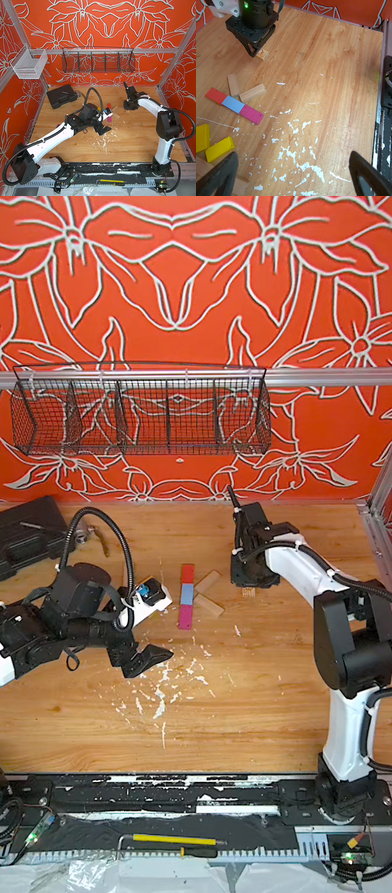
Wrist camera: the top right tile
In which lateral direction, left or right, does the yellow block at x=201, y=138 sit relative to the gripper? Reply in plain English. Horizontally, the yellow block at x=201, y=138 is offset from the gripper to the left.
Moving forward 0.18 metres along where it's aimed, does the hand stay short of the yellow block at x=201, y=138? No.
